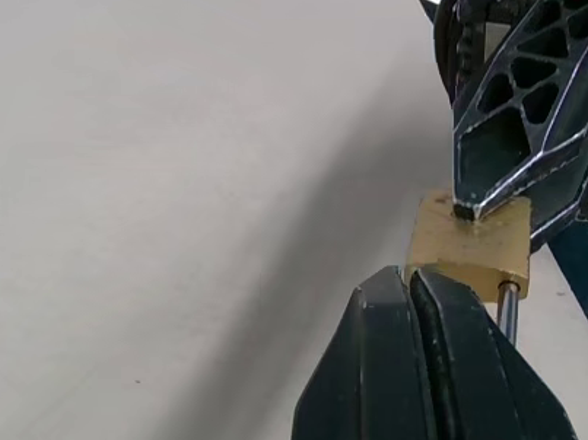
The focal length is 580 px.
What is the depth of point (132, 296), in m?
0.21
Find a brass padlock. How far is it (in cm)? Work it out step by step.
Pixel: (467, 245)
Endpoints: (410, 243), (529, 252)
Apparent size = sqrt((529 - 410)**2 + (252 - 243)**2) = 119 px
True size ~ 2.2 cm
Distance = focal length * true size / apparent size = 580 * 2.2 / 119 = 10.7 cm
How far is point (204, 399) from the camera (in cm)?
19.3
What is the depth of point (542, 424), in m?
0.06
